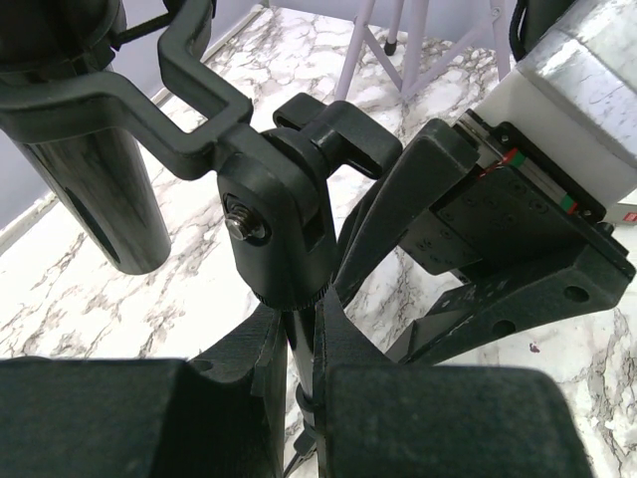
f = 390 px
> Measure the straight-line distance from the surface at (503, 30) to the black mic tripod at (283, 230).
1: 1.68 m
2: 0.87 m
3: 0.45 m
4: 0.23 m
3
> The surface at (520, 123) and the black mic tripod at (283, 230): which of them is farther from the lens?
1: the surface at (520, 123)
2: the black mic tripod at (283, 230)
1
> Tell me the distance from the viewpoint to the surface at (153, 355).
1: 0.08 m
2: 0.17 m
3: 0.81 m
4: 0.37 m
4
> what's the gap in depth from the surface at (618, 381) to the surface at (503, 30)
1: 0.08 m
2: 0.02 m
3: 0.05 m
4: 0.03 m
1
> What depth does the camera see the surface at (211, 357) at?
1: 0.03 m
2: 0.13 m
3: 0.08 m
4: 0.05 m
3
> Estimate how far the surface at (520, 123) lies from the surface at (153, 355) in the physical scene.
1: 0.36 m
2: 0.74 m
1
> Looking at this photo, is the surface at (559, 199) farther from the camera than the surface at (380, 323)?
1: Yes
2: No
2
